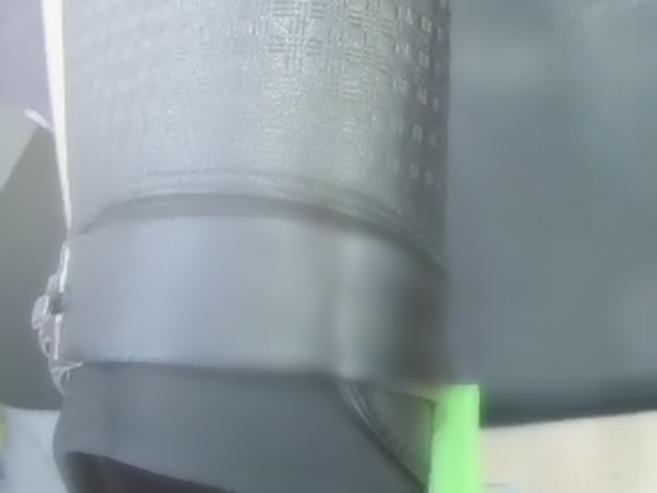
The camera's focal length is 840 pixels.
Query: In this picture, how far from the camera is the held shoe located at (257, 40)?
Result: 11.5 cm
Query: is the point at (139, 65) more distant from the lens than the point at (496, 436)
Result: no
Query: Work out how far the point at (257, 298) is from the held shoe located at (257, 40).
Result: 3.6 cm
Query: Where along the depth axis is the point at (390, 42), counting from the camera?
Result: 12.1 cm
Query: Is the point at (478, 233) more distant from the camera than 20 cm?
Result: yes
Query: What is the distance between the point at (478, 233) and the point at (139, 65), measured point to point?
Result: 17.2 cm
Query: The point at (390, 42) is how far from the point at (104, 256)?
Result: 5.2 cm
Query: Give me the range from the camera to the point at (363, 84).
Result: 11.9 cm
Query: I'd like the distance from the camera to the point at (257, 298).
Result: 11.2 cm
